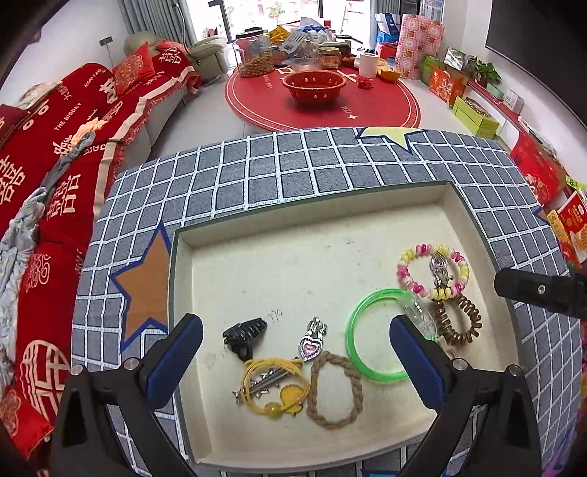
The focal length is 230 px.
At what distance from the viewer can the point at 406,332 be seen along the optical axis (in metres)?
0.087

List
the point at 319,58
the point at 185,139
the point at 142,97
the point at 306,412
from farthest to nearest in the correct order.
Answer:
the point at 185,139, the point at 142,97, the point at 319,58, the point at 306,412

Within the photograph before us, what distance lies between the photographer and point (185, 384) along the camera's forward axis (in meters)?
0.140

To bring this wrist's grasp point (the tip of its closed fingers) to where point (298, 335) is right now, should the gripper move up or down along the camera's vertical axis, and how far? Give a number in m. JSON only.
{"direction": "down", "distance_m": 0.032}

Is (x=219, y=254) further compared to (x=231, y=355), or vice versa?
(x=219, y=254)

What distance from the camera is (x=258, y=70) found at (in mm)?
704

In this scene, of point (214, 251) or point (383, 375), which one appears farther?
point (214, 251)

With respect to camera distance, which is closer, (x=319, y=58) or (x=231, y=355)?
(x=231, y=355)

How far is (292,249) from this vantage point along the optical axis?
206mm

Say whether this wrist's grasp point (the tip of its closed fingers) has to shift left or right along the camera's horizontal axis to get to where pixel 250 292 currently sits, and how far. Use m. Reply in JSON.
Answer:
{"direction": "left", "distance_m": 0.039}

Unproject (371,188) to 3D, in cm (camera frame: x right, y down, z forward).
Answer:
(6.9, -5.7, 19.3)

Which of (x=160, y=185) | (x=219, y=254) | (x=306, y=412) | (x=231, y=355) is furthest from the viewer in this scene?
(x=160, y=185)

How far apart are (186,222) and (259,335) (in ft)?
0.502

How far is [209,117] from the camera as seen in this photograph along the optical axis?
54.22 inches

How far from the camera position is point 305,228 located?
0.216 meters

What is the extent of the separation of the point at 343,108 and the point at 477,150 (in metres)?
0.388

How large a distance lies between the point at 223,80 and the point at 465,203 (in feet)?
8.229

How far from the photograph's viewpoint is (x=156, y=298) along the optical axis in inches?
7.78

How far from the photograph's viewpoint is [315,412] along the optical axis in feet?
0.455

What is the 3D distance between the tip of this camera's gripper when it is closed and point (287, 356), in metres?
0.059

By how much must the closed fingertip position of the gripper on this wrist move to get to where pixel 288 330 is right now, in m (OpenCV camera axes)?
(-0.006, 0.029, 0.043)

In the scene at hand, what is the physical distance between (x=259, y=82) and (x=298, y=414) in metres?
0.940

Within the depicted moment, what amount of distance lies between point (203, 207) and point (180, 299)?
0.377 ft

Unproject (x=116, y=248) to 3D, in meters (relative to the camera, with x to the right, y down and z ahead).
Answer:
(-0.240, -0.004, 0.233)

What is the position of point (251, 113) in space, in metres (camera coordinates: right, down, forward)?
(-0.128, -0.390, 0.551)

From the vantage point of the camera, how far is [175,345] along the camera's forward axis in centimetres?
7.7

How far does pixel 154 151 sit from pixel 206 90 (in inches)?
38.31
